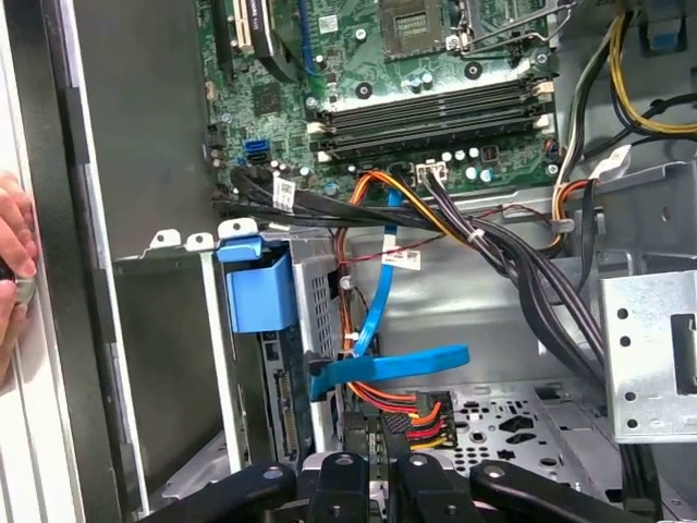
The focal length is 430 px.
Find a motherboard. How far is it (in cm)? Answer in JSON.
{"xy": [328, 89], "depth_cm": 30.9}
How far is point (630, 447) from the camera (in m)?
0.173
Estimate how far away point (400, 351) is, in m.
0.330
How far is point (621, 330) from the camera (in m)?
0.152
